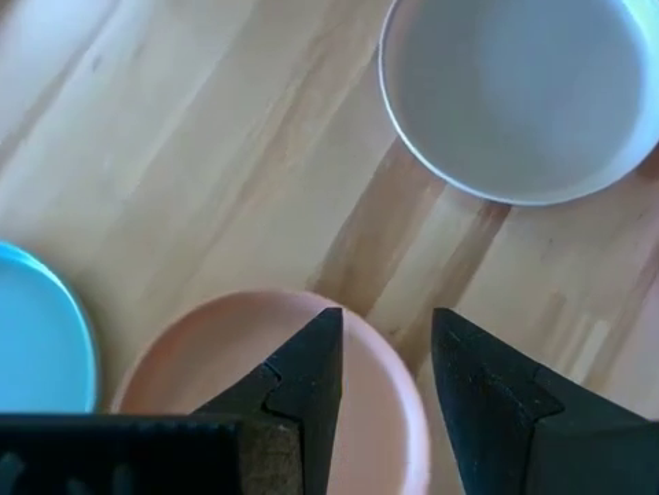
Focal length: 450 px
Tell me the distance from the camera to the spot at 401,268. [centimeters] A rough figure will do. Answer in a sentence.
The distance from the camera to the spot at 401,268 is 28 cm.
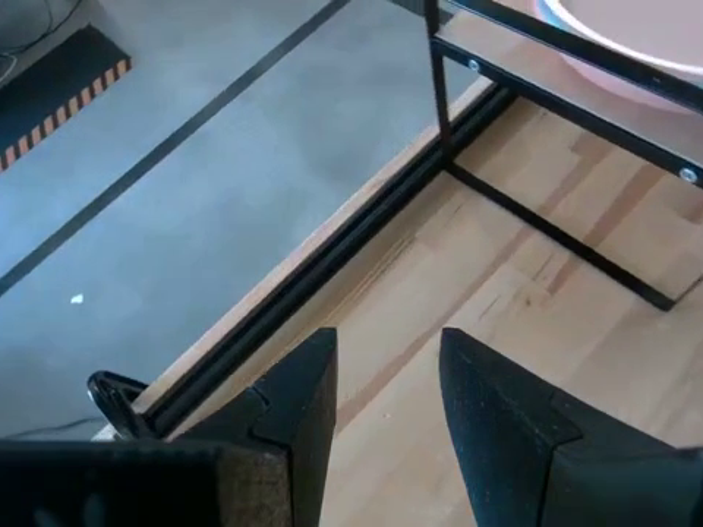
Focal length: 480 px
Tell me the distance from the camera to the spot at 406,375. [centimeters] A rough figure will do. Answer in a sentence.
The distance from the camera to the spot at 406,375 is 35 cm.
